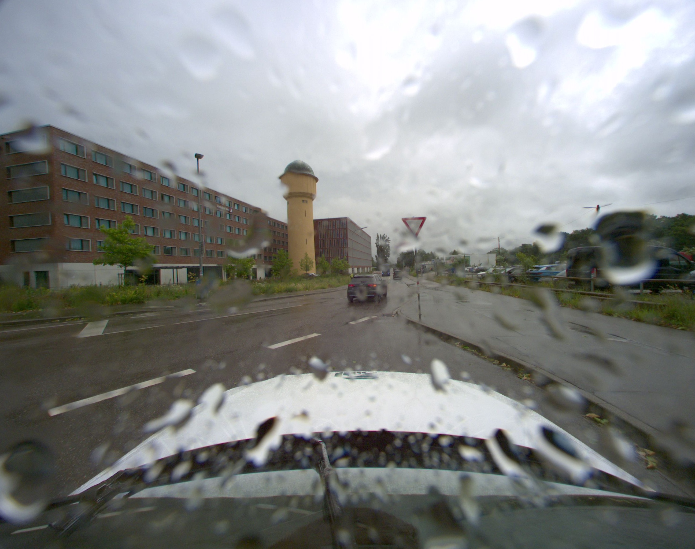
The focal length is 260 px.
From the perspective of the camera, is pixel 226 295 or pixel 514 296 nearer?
pixel 514 296

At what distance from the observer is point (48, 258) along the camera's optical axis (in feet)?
103

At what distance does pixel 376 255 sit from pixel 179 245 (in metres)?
51.1

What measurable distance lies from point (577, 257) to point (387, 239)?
11.5 meters

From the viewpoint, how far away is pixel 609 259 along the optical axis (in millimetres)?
12535

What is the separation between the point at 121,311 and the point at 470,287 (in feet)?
67.6

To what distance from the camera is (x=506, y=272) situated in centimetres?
2401

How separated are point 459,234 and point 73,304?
18828mm

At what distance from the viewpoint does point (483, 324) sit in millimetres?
6324

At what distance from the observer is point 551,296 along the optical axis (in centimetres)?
952

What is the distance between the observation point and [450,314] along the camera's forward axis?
26.7ft

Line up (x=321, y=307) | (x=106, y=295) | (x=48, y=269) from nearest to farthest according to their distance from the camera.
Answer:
1. (x=321, y=307)
2. (x=106, y=295)
3. (x=48, y=269)

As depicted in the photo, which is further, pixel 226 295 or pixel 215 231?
pixel 215 231

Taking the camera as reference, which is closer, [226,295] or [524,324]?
[524,324]

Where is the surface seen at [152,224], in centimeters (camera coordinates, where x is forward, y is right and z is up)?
(4273, -3283, 782)

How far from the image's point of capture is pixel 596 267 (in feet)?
41.6

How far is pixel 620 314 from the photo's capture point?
6.70m

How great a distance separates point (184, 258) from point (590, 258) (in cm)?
5641

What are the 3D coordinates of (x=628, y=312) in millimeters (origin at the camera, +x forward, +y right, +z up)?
(6454, 6862, -974)

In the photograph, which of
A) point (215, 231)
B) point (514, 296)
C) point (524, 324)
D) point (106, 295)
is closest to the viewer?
point (524, 324)

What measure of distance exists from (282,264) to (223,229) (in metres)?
30.9

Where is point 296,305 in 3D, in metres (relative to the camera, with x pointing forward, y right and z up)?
(12.25, -2.61, -1.51)

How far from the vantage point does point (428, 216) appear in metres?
8.64
